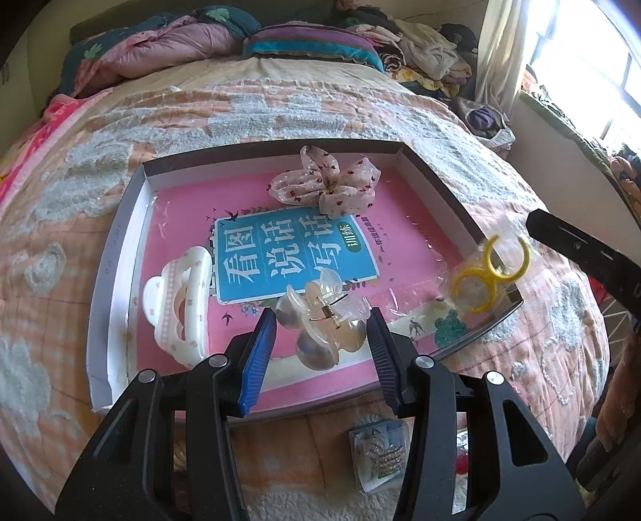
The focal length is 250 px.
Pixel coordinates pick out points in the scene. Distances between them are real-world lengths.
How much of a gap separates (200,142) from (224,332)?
0.256 meters

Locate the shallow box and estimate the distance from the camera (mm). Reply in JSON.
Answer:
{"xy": [116, 257], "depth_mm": 139}

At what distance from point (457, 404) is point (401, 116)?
0.541 m

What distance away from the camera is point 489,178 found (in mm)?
338

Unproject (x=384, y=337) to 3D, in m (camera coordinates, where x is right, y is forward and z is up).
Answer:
(0.026, 0.092, -0.033)

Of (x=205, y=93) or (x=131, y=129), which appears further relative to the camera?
(x=205, y=93)

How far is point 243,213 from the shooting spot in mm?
210

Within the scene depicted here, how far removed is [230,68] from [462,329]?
903 millimetres

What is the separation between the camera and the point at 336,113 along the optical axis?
0.392m

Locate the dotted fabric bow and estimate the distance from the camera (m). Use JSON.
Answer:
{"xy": [325, 186], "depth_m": 0.212}

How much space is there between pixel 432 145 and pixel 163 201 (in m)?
0.421

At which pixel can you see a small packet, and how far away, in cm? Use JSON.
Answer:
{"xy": [379, 453], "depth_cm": 9.9}

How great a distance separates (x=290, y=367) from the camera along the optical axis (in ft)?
0.453

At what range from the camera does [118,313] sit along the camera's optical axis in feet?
0.415

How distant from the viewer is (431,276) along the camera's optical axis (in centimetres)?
19.4

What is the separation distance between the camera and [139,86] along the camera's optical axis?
0.543 meters

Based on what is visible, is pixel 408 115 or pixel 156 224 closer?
pixel 156 224

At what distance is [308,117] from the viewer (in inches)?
14.09

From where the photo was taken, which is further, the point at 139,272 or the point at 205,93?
the point at 205,93

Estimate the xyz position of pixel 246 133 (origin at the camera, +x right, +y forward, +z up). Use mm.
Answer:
(-101, 302, 169)
